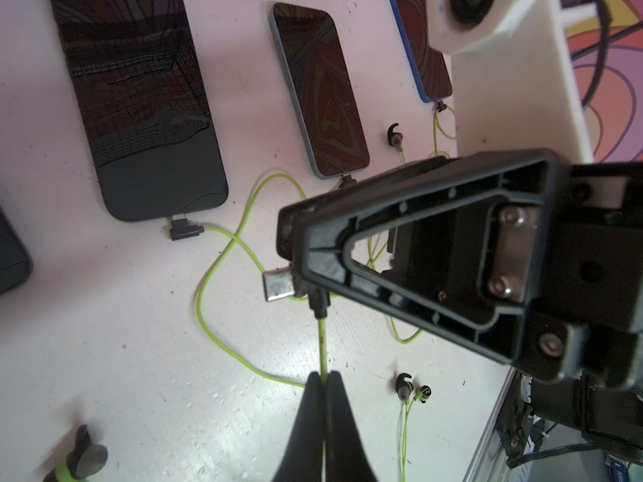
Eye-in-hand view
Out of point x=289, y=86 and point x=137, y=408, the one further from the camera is point x=289, y=86.
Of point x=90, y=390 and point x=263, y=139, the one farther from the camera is point x=263, y=139.
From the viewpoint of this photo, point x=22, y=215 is 13.7 cm away.
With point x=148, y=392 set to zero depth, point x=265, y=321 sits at 4.5 cm.
